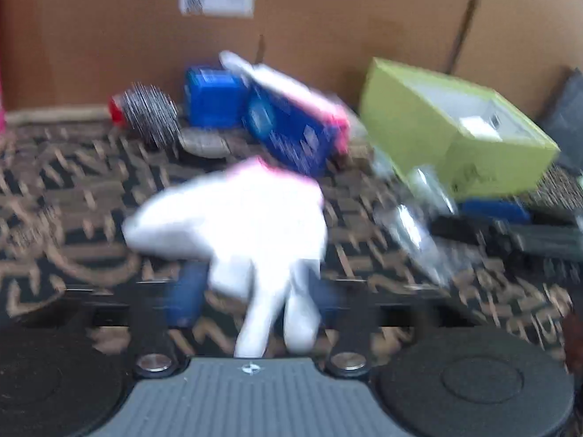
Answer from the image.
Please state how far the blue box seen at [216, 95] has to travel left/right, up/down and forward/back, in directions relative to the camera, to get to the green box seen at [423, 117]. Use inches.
8.3 inches right, 0.9 inches down, 1.2 inches back
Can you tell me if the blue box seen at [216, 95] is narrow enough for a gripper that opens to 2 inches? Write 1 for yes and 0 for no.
0
